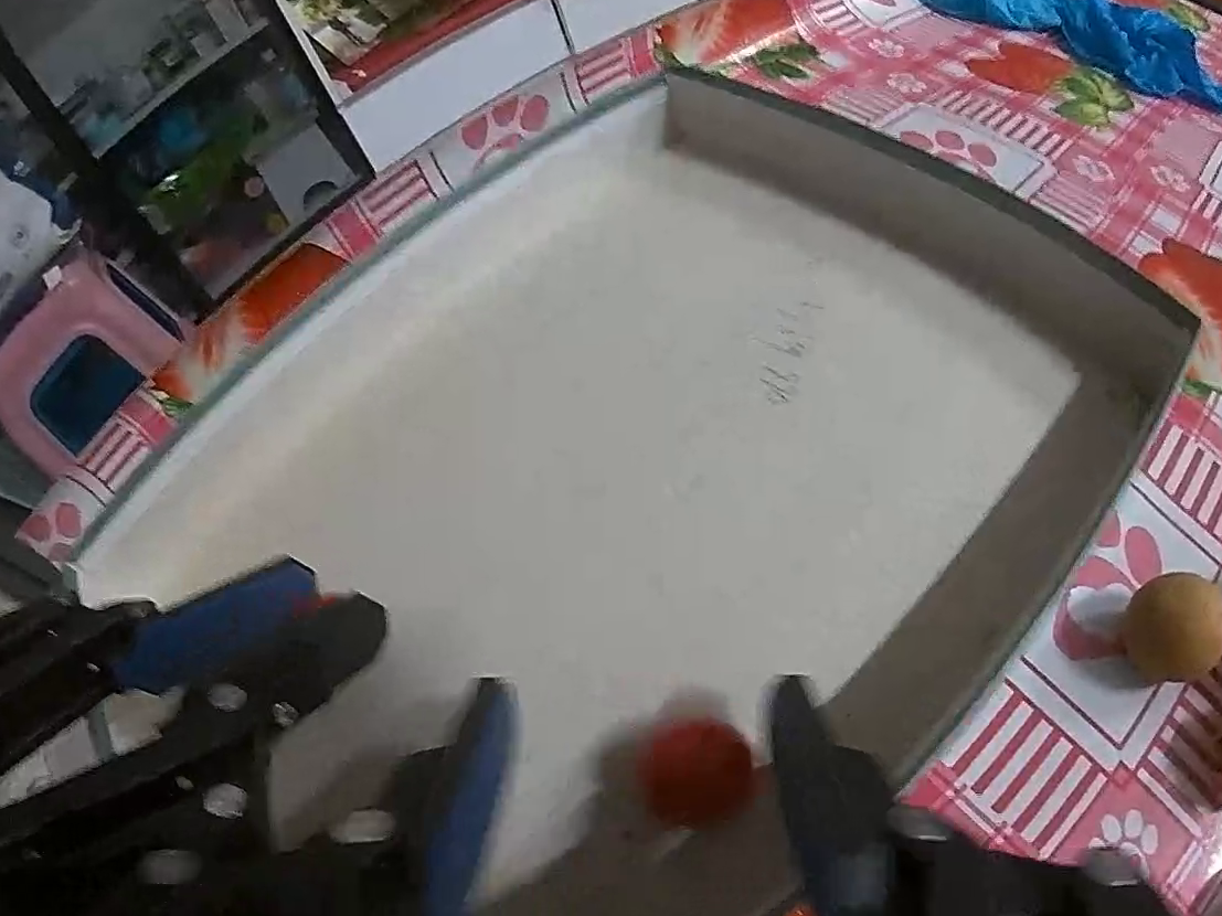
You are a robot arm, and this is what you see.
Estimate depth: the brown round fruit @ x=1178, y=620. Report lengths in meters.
0.110 metres
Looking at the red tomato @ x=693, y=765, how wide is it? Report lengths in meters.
0.024 metres
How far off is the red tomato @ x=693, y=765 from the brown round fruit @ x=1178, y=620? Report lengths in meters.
0.111 metres
